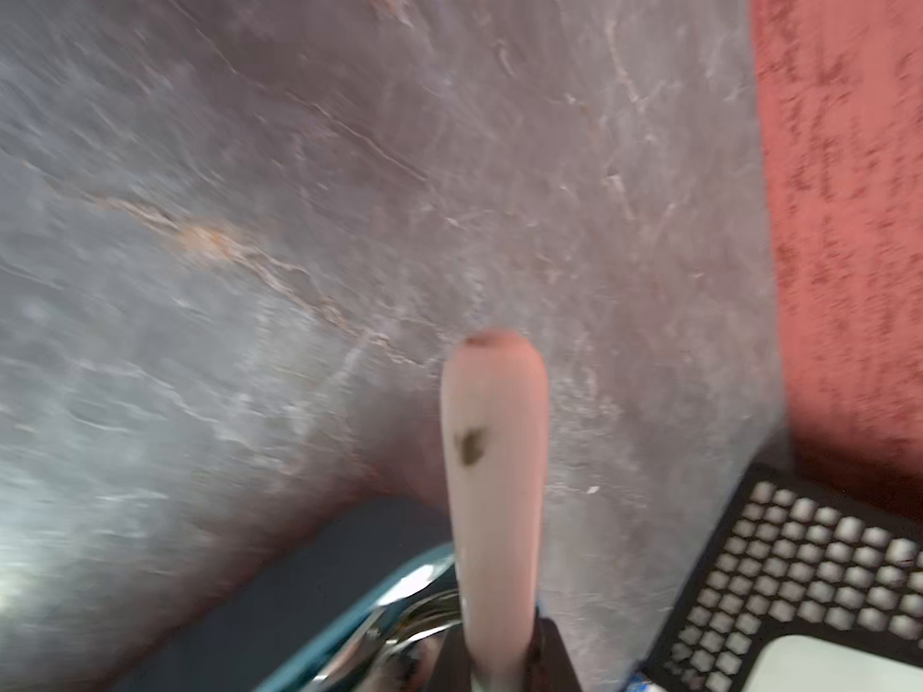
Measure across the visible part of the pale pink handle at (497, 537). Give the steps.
Physical size ≈ 1.3 cm
Opposite edges: (453, 537), (539, 537)
Size in pixels = 539 - 453 = 86 px
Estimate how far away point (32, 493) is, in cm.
13.4
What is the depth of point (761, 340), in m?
0.452
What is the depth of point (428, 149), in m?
0.184
